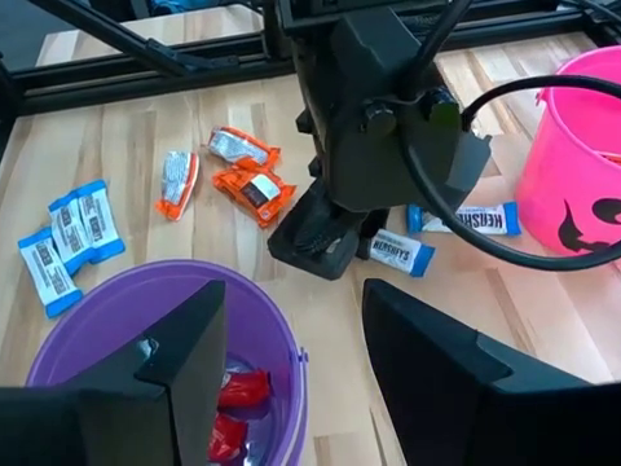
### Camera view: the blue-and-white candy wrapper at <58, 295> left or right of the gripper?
Left.

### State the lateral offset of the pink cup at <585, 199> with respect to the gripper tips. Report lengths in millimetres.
Right by 216 millimetres.

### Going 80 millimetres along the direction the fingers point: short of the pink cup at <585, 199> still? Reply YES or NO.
YES.

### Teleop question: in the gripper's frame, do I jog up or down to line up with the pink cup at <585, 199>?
Down.

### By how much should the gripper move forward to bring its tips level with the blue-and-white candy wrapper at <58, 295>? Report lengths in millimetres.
~229 millimetres.

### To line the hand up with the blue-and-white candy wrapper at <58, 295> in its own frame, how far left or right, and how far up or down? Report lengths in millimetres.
Left by 193 millimetres, down by 127 millimetres.

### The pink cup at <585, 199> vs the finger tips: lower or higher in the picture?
Higher.

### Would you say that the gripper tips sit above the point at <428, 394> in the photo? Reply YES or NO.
YES.

